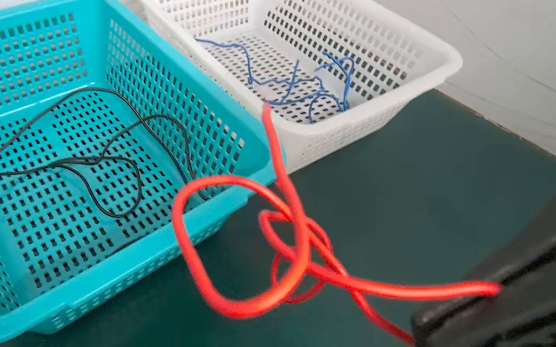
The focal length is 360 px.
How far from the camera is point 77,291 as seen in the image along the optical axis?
7.18 inches

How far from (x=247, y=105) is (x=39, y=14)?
27.6 cm

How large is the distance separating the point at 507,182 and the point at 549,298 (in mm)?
456

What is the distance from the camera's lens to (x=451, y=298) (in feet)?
0.361

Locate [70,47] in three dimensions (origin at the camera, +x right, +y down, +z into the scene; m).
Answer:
(-0.264, -0.153, 0.419)

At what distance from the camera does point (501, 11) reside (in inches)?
23.55

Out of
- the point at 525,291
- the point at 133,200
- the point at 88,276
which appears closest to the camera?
the point at 525,291

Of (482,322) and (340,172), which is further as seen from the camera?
(340,172)

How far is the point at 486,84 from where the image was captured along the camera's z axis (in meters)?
0.642

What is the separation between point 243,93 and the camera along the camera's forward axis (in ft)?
1.131

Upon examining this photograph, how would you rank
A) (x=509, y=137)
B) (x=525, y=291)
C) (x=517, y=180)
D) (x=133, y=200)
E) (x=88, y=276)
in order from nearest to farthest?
(x=525, y=291), (x=88, y=276), (x=133, y=200), (x=517, y=180), (x=509, y=137)

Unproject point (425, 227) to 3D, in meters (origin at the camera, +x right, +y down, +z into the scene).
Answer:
(0.146, 0.055, 0.433)

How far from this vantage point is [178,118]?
37.4 centimetres

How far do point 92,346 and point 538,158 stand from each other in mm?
567

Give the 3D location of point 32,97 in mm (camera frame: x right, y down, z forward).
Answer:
(-313, -93, 403)

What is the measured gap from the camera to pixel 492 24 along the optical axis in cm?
61.0

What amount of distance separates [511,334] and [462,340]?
11 millimetres

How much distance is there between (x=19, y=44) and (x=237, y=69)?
29.7cm

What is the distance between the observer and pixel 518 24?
593mm

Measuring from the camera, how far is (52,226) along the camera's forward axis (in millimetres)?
310

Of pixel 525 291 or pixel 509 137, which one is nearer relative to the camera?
pixel 525 291
